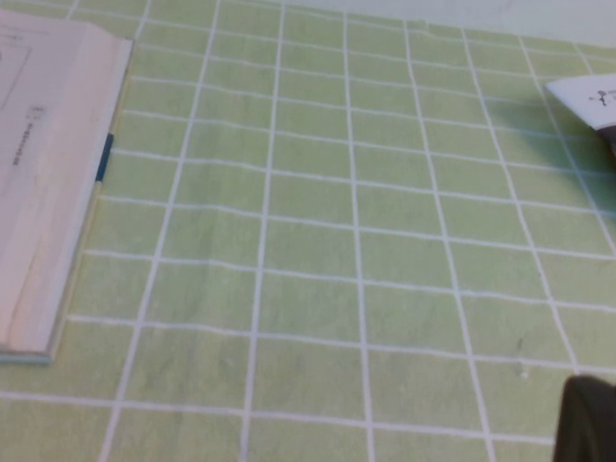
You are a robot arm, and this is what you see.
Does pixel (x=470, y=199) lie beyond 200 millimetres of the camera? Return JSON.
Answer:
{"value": true}
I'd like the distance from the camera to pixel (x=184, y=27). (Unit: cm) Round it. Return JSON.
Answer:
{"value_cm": 52}
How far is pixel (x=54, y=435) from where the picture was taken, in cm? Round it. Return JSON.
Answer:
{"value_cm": 27}
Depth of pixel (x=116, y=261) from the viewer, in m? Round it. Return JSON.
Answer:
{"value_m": 0.34}
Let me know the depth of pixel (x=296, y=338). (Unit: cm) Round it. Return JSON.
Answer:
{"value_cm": 32}
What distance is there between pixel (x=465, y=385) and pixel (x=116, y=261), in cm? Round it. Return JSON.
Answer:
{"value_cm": 17}
